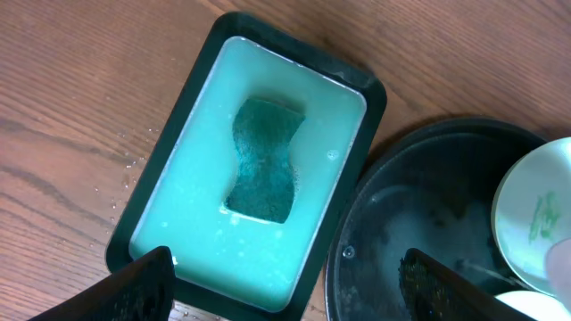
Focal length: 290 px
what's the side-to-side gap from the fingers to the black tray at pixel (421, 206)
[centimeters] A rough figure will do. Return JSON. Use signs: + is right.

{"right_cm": 15}

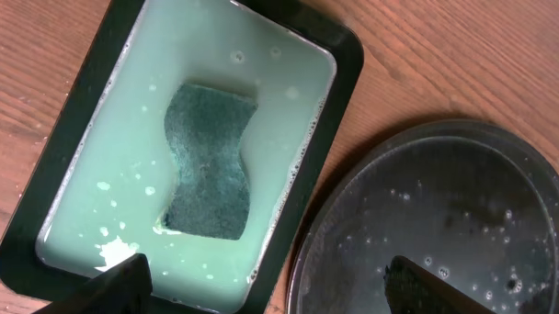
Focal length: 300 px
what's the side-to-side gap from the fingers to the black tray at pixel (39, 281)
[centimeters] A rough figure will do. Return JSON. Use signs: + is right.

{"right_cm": -16}

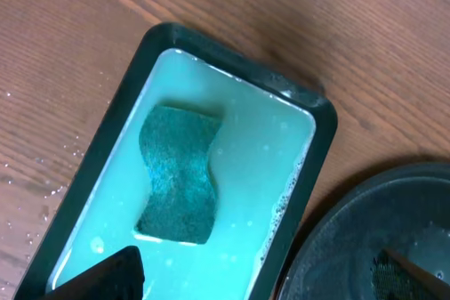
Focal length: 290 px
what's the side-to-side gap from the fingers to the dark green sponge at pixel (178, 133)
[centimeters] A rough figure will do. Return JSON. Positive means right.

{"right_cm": -7}

